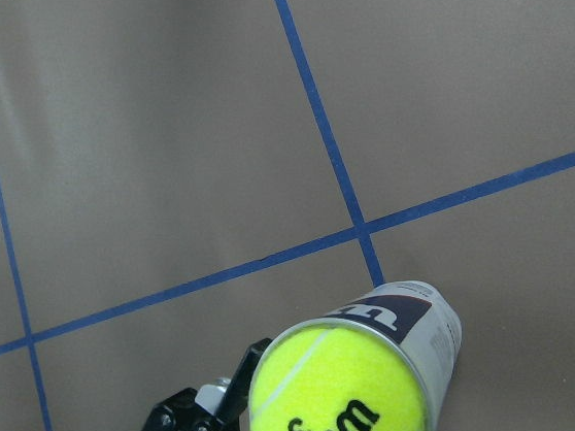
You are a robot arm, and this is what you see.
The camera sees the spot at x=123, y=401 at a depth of 48.9 centimeters.
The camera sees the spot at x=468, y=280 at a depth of 37.1 centimeters.
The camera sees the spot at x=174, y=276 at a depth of 46.9 centimeters.
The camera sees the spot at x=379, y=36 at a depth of 39.8 centimeters.
